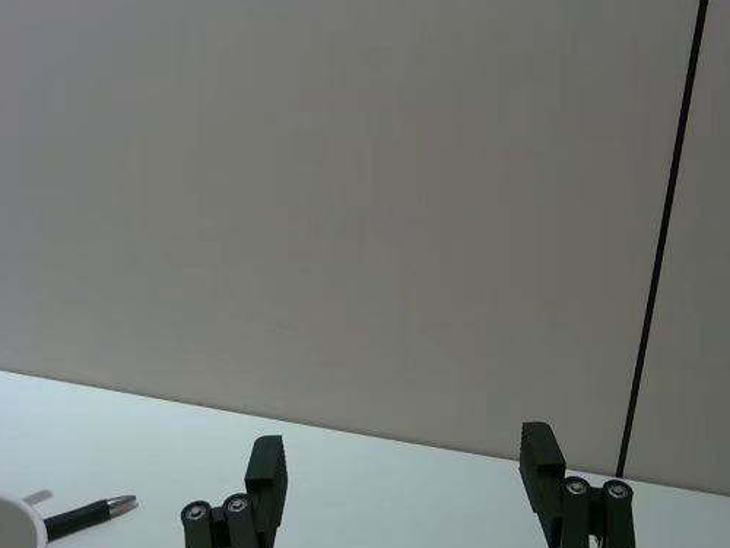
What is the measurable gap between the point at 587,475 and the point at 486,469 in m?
0.07

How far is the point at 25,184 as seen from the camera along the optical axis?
0.47m

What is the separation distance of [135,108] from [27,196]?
0.442ft

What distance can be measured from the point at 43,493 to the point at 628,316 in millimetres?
406

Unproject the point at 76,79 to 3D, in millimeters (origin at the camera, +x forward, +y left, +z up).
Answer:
(422, 208, 140)

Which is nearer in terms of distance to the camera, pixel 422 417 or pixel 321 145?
pixel 321 145

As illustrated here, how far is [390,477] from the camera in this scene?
0.40 meters

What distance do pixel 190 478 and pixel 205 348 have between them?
0.10 m

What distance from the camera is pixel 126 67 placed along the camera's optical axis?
40.7 cm

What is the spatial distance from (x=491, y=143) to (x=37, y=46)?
0.33 meters

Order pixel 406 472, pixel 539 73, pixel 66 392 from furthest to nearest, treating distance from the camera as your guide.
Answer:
1. pixel 66 392
2. pixel 406 472
3. pixel 539 73

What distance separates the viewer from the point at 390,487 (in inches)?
15.55

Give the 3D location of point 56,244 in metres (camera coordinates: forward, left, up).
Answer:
(0.480, 0.253, 0.024)

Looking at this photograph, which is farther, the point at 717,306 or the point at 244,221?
the point at 244,221

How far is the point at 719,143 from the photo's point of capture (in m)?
0.31

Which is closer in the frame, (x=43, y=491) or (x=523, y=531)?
(x=523, y=531)

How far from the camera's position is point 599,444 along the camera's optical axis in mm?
390

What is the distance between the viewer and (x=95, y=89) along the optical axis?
420 mm

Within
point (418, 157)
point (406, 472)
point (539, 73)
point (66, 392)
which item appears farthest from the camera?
point (66, 392)

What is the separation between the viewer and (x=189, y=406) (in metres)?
0.48

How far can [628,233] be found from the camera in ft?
1.11

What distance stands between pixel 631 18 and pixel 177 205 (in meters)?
0.32

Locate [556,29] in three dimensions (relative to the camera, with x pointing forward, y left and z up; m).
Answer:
(0.315, -0.107, 0.136)
